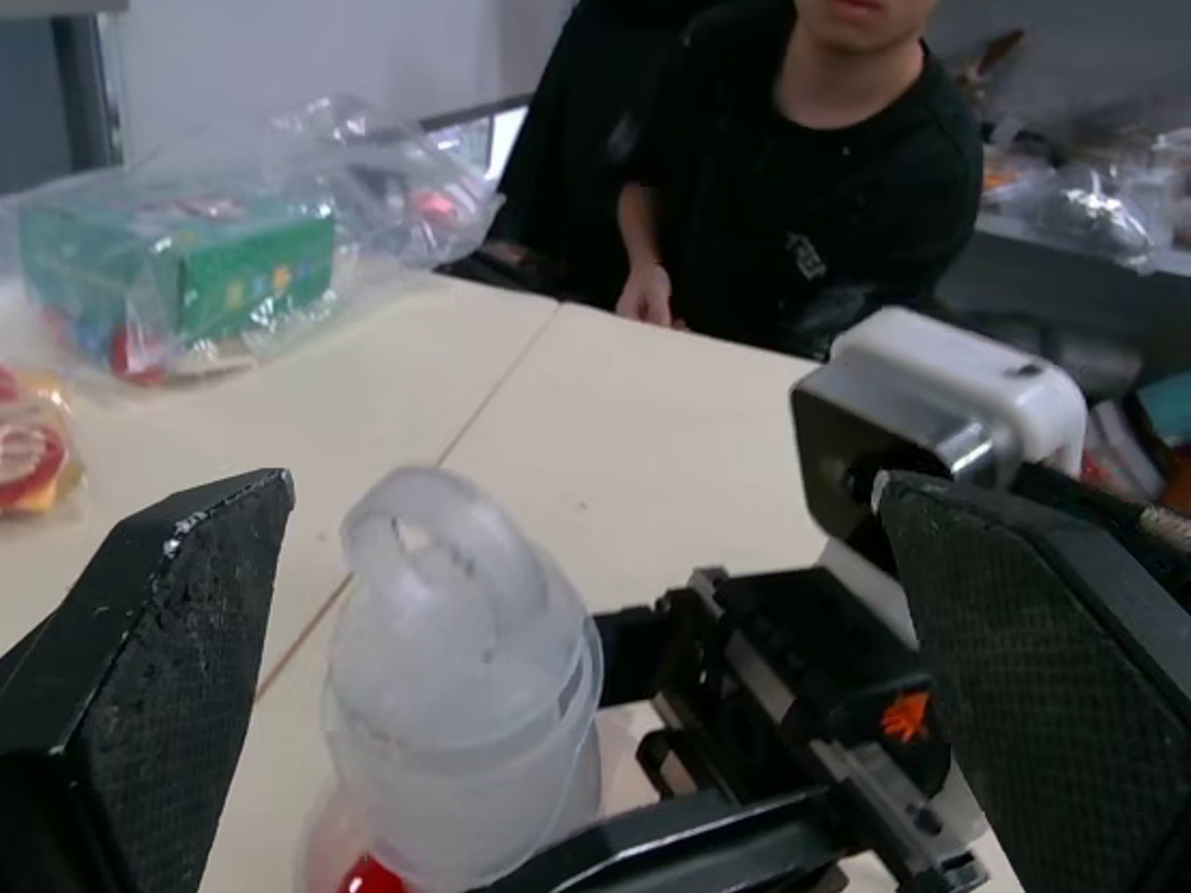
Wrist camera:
What's the syringe's width? Measure in centimetres.

5 cm

What is the depth value of the person? Measure in centimetres.

89 cm

Where along the depth axis is the syringe, counting from the camera? Measure in centimetres.

13 cm

